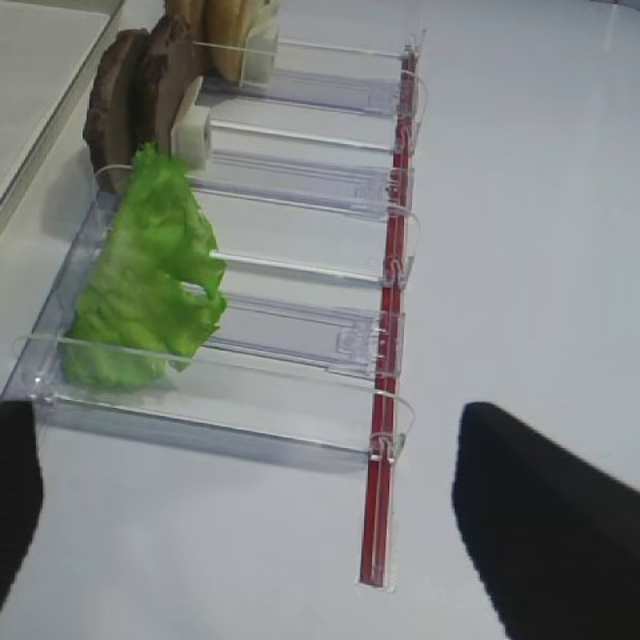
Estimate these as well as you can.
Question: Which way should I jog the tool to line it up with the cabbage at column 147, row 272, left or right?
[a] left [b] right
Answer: a

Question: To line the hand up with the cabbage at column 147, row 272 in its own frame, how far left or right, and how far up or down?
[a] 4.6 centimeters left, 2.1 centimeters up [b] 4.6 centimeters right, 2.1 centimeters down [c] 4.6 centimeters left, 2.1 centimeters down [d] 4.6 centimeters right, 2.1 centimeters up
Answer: c

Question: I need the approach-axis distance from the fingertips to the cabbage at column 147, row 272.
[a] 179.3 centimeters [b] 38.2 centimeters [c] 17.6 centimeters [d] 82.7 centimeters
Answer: c

